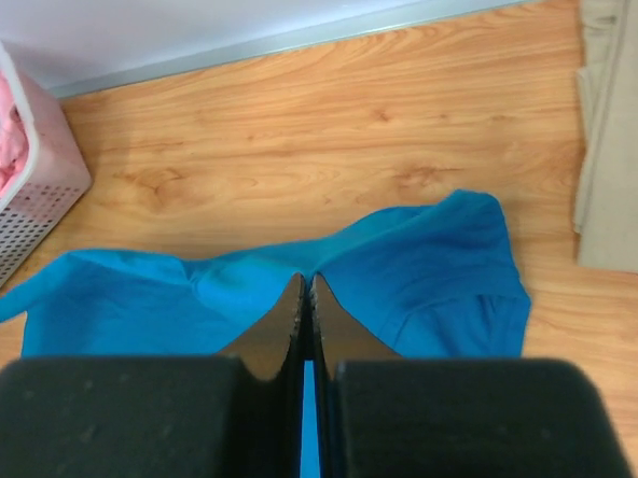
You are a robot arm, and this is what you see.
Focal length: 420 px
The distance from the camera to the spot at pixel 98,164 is 0.567 m.
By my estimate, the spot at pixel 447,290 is 0.314 m from the camera.
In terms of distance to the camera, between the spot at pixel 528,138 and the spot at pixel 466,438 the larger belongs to the spot at pixel 528,138.
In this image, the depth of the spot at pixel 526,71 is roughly 0.338 m.
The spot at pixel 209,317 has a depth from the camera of 0.397 m.
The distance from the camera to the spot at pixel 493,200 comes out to 0.317 m.
